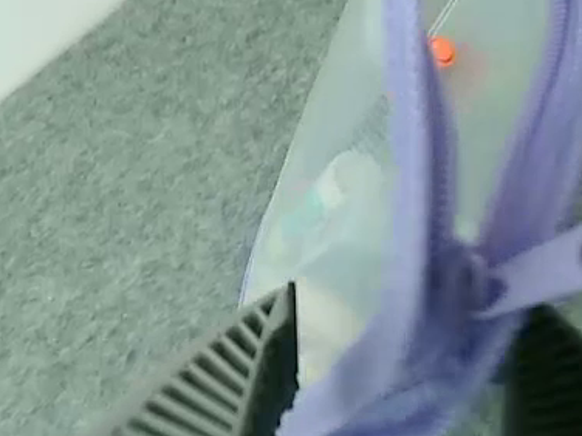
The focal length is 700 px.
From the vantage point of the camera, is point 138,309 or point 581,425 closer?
point 581,425

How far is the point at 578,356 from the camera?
10.7 cm

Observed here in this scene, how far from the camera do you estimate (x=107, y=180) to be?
1.008 feet

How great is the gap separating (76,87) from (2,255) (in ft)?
0.26

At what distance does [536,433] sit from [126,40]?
0.28 meters

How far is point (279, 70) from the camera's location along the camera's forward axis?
31.0cm

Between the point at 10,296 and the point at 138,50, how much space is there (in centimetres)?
12.0

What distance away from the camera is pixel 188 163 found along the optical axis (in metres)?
0.30

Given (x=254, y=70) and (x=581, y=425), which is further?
(x=254, y=70)

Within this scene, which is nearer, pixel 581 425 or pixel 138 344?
pixel 581 425

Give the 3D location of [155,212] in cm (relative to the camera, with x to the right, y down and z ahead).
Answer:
(-5.6, -0.2, 30.0)

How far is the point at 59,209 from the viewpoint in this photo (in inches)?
12.09

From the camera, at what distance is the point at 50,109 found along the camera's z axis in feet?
1.06

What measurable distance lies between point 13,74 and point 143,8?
6.8cm

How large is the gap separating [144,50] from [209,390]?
252mm

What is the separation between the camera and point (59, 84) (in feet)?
1.07

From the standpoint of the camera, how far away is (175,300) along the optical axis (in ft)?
0.94

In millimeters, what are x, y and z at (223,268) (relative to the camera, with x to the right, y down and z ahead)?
(-27, 20, 287)

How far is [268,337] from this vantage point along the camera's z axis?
0.368ft

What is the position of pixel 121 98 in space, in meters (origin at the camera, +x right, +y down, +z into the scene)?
(-0.075, -0.054, 0.318)

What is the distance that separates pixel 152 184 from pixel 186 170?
0.01 metres
